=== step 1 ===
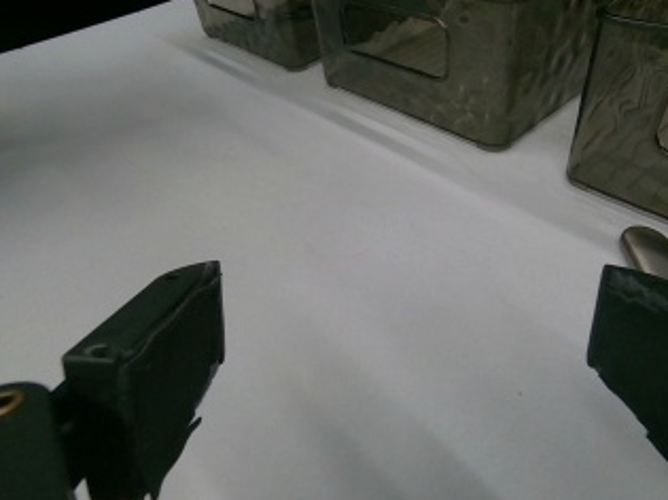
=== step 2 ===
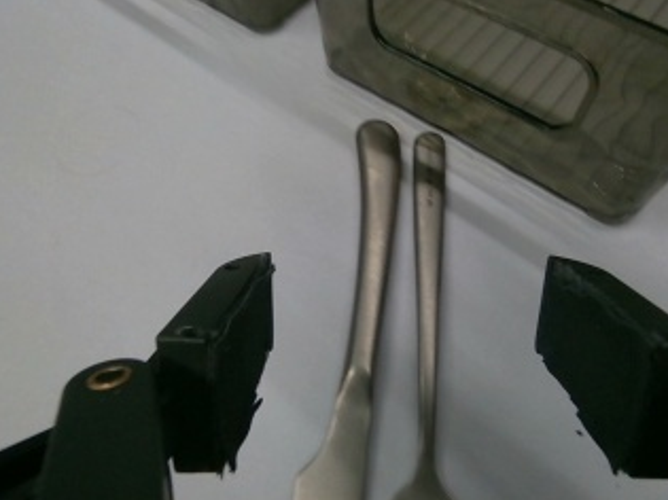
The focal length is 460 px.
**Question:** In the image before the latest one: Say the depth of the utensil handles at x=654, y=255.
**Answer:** 0.170 meters

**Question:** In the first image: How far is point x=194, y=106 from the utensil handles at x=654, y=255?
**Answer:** 0.297 meters

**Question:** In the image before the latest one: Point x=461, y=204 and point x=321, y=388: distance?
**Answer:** 0.110 meters

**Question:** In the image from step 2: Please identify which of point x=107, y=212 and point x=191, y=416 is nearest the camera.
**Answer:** Point x=191, y=416

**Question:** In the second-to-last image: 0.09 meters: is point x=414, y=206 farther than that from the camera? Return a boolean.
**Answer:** True

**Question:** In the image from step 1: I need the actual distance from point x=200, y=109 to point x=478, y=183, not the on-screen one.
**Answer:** 0.209 meters

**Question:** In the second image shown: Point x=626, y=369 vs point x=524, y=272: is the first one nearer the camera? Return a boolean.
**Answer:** True

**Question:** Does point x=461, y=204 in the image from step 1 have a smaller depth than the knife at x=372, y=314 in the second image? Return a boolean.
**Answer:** False

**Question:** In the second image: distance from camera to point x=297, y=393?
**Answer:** 0.155 meters

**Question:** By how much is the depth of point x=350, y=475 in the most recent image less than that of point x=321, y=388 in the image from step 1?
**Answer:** 0.021 meters

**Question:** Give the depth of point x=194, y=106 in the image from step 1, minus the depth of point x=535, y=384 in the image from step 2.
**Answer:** 0.191 meters

